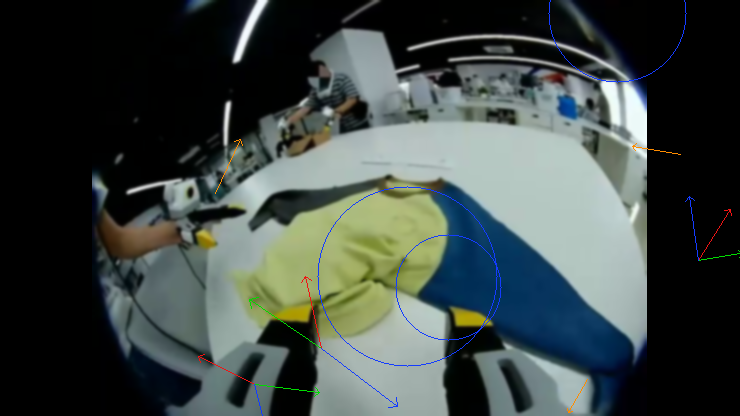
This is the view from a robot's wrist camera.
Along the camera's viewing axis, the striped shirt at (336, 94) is 126 centimeters out.
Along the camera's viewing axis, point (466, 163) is 36 centimeters out.
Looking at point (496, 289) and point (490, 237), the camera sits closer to point (496, 289).
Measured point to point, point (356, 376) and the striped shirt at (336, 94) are 172 centimeters apart.
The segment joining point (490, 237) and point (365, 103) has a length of 171 centimeters.
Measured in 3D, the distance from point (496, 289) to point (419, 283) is 8 centimeters.
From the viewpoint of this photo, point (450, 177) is 33 centimeters away.
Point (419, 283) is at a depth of 17 centimeters.
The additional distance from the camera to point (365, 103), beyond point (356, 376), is 133 centimeters.
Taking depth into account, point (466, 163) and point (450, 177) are 8 centimeters apart.
